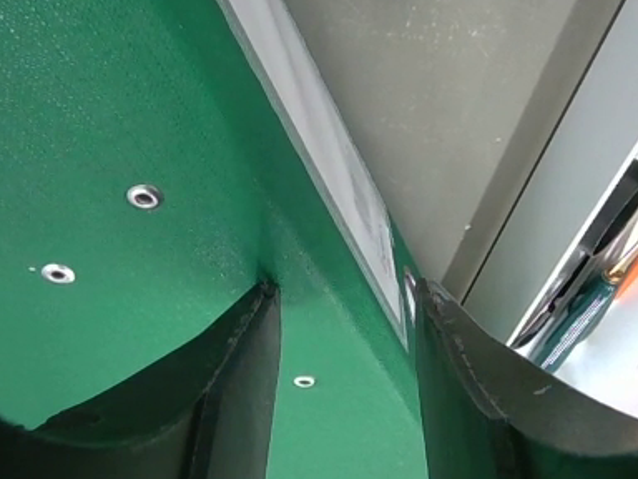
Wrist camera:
Lateral offset direction of the teal handle relative to the TCP: left or right? Answer in JSON. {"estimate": "right"}
Depth to the teal handle, please. Answer in cm. Answer in JSON. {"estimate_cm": 29.6}
